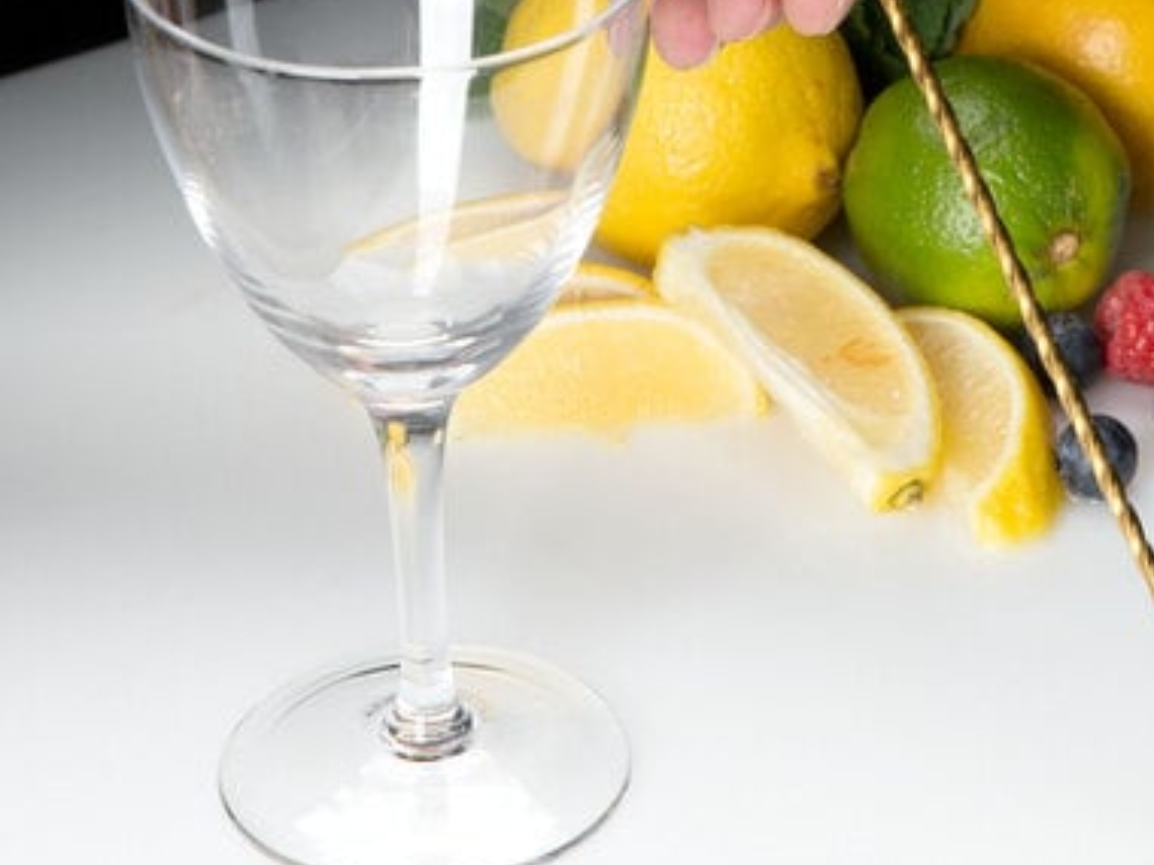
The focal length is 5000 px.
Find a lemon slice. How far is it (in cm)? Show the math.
Pixel: (611, 374)
Endpoints: (463, 396), (739, 362)
Apparent span = √((739 − 463)² + (396 − 362)²) = 278 px
Real span ≈ 5.0 cm
Distance from the camera = focal length × real span / apparent span = 5000 × 5.0 / 278 = 89.9 cm
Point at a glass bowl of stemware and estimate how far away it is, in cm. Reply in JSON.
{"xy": [405, 271], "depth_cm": 77.0}
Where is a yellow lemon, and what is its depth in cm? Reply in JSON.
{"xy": [1149, 19], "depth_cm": 94.5}
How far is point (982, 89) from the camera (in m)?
0.908
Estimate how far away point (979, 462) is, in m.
0.876
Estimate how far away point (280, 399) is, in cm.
90.5
